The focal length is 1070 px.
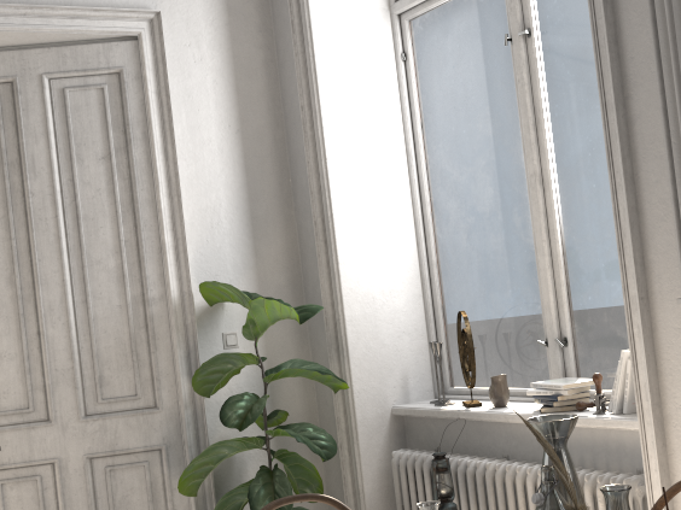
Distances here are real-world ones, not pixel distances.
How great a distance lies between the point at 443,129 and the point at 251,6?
1.16 meters

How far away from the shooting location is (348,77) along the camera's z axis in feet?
16.9

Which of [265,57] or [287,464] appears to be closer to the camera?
[287,464]

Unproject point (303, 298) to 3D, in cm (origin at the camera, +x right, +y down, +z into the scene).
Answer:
(-18, 22, 534)

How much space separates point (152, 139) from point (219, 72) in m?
0.50

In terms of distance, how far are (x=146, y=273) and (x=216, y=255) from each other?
1.16 ft

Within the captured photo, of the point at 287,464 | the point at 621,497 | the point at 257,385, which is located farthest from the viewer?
the point at 257,385

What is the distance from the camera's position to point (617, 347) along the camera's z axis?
4.23 meters

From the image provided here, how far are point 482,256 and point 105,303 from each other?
1759 mm

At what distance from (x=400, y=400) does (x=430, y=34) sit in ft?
5.77

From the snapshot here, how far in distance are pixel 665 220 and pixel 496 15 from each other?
5.60 feet

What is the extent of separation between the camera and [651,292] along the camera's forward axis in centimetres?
339

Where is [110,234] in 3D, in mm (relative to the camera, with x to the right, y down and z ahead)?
(-1074, -95, 4990)

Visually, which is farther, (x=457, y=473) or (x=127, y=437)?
(x=127, y=437)

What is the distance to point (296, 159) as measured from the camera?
5303 mm

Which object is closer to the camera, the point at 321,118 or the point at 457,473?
the point at 457,473

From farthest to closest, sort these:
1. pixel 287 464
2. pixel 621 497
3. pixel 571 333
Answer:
pixel 287 464 → pixel 571 333 → pixel 621 497

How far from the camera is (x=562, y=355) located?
4.47 metres

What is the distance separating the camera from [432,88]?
203 inches

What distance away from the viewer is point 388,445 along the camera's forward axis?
5.08 m

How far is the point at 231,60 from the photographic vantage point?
17.3ft

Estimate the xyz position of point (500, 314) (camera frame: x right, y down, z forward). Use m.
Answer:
(0.72, 0.27, 4.84)

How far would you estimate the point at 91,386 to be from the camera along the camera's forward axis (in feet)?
16.2
